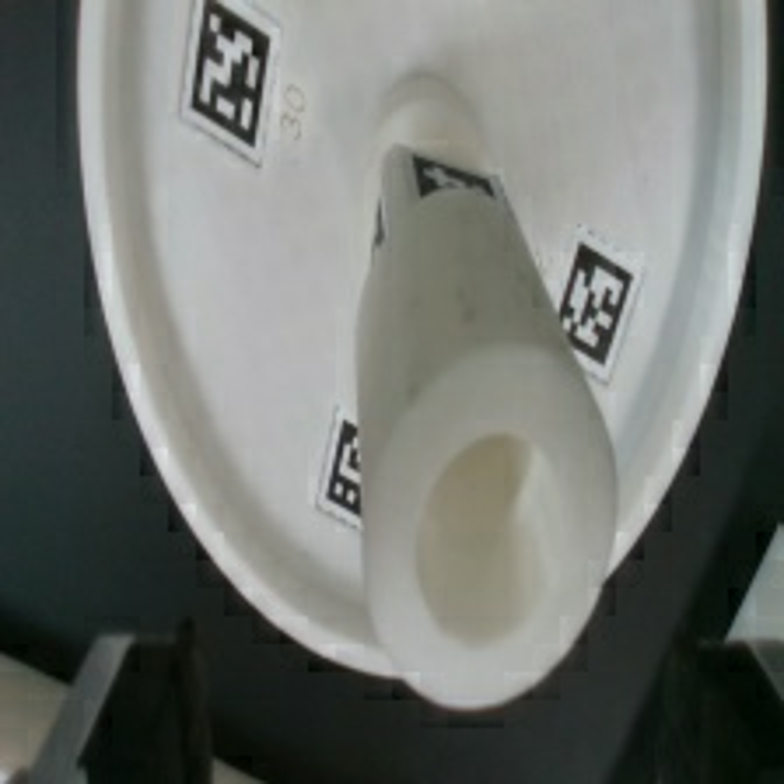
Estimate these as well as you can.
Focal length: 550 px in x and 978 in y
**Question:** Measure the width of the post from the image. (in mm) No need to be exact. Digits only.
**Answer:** 39

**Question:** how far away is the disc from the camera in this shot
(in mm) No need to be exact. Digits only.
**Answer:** 189

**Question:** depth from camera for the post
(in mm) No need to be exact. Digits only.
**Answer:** 84

